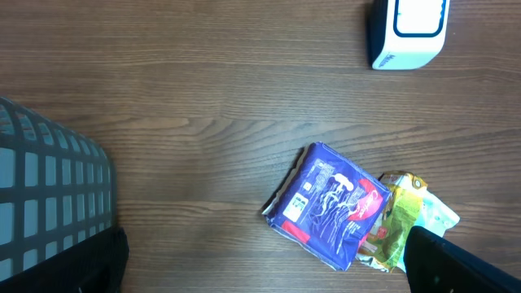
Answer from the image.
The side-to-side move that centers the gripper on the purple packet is 8.3 centimeters to the right.
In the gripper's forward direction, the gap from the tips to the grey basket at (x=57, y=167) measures 13.0 centimeters.
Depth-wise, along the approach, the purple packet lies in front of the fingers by 20.2 centimeters.
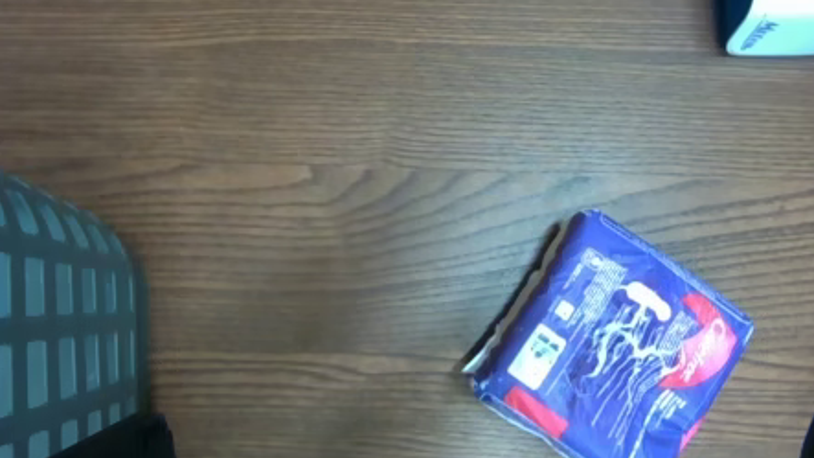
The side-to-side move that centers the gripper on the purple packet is 7.1 centimeters to the right.
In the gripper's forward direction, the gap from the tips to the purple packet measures 20.0 centimeters.
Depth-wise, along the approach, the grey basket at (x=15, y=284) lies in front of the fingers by 12.7 centimeters.
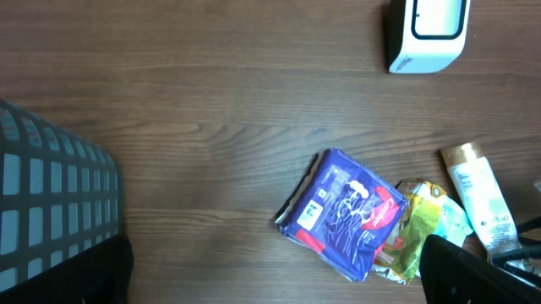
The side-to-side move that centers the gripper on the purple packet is 8.5 centimeters to the right.
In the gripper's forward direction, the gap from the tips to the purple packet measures 20.0 centimeters.
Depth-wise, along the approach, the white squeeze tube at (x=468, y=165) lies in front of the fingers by 25.9 centimeters.
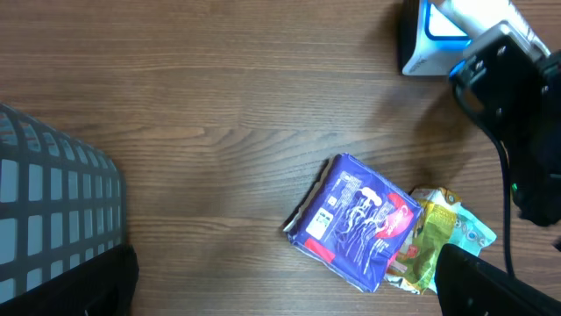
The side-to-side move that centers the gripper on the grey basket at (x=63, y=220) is 17.6 centimeters to the left.
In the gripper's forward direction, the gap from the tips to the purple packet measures 19.9 centimeters.
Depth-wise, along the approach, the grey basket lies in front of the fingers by 11.1 centimeters.
